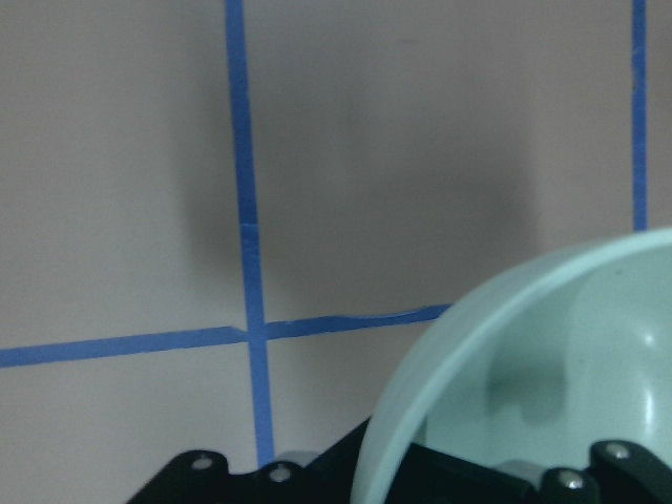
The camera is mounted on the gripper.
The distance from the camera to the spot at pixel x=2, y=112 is 24.1 centimeters.
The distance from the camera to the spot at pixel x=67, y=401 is 25.7 centimeters.
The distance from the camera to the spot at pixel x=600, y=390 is 15.8 centimeters.
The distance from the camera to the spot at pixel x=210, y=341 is 26.6 centimeters.
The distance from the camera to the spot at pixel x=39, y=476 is 25.7 centimeters.
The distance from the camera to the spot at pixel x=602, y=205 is 30.1 centimeters.
